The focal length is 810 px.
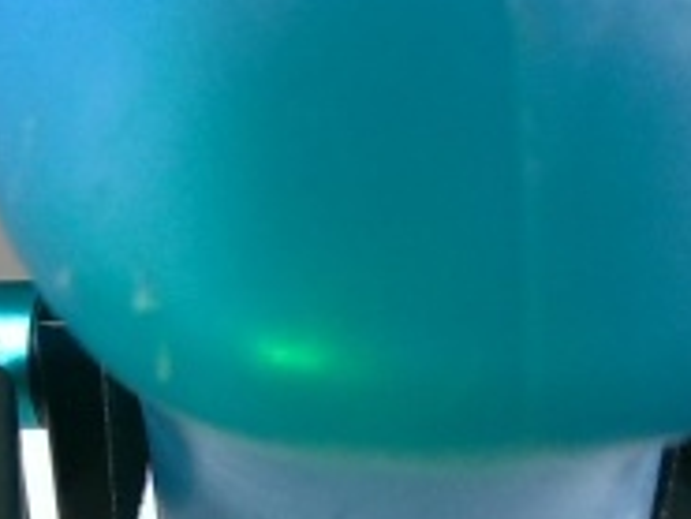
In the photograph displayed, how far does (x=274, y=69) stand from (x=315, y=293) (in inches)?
0.54

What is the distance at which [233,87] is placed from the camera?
1.83 inches

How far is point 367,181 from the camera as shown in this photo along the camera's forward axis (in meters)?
0.048

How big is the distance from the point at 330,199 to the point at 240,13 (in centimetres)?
1.2

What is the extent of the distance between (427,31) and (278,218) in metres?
0.014

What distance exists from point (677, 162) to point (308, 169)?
21 millimetres

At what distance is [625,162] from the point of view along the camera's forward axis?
48mm

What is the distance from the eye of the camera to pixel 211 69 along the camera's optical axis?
4.6cm

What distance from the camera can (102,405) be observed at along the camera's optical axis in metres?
0.084

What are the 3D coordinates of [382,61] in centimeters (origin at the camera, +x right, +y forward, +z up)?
(0.2, 4.6, 1.1)

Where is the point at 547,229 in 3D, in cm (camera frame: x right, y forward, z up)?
(1.2, 5.0, 0.2)

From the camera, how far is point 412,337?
0.051 meters

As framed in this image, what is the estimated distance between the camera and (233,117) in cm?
4.7

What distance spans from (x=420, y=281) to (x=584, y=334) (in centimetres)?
1.1

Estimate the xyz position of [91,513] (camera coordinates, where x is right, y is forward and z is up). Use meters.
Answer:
(-0.028, 0.088, -0.027)

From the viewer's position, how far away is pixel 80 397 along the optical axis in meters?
0.084

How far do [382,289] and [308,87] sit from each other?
0.043 feet

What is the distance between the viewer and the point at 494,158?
0.048 meters
